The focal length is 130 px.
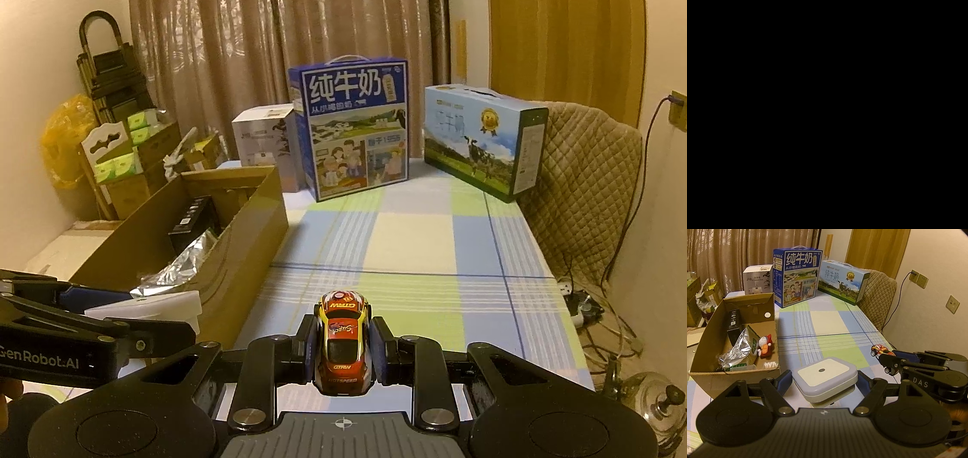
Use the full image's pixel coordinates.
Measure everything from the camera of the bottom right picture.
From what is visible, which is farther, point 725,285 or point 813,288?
point 725,285

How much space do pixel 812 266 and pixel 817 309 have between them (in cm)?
22.2

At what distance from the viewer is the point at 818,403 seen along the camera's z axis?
0.111 m

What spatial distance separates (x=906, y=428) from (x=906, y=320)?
1.086 meters

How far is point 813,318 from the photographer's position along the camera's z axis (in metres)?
0.586

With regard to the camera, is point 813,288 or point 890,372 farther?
point 813,288

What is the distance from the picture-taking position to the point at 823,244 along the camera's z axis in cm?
110.9

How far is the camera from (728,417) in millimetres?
43

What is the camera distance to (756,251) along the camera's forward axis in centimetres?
112.4

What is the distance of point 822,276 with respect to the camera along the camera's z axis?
742mm

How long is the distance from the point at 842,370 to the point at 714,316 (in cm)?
42.4

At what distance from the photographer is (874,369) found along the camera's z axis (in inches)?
16.70

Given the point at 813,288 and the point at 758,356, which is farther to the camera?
the point at 813,288

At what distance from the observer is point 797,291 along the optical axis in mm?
610

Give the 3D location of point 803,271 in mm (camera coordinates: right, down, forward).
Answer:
(-100, -322, 553)

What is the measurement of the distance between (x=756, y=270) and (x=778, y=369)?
496 mm

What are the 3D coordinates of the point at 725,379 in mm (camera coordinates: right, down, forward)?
(-193, 76, 194)

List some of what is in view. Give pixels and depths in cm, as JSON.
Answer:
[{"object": "red-hooded figurine", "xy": [766, 345], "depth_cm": 36.8}, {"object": "black carton", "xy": [733, 325], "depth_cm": 34.7}, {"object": "car", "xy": [880, 350], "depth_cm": 20.8}, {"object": "silver foil bag", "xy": [740, 350], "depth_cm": 32.0}, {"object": "white box", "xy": [757, 280], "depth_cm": 49.9}, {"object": "padded chair", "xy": [880, 299], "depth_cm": 96.5}]
